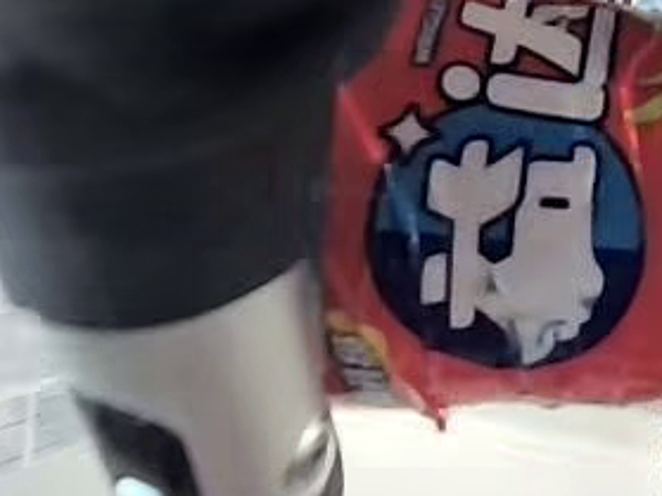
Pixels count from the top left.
**Question:** Find the depth of the spot at pixel (582, 131). Use centimeters.
**Answer:** Approx. 8.2 cm.

**Question:** Tell me how far into the scene the spot at pixel (134, 480) sits, measured from the camera. Use centimeters.
**Answer:** Approx. 8.4 cm.

**Question:** I want to know how far the spot at pixel (414, 233) is from the camera. Use centimeters.
**Answer:** Approx. 8.5 cm.

**Question:** Next: the spot at pixel (421, 283) or the spot at pixel (181, 259), which is closer to the camera?
**Answer:** The spot at pixel (181, 259).

**Question:** distance from camera to the spot at pixel (314, 350)? Use centimeters.
**Answer:** Approx. 8.1 cm.

**Question:** Taking depth into account, what's the distance between the spot at pixel (134, 480) and the spot at pixel (314, 350)? Use centimeters.
**Answer:** Approx. 2.2 cm.

**Question:** Estimate how far from the lens the spot at pixel (615, 340) is. Use centimeters.
**Answer:** Approx. 8.3 cm.

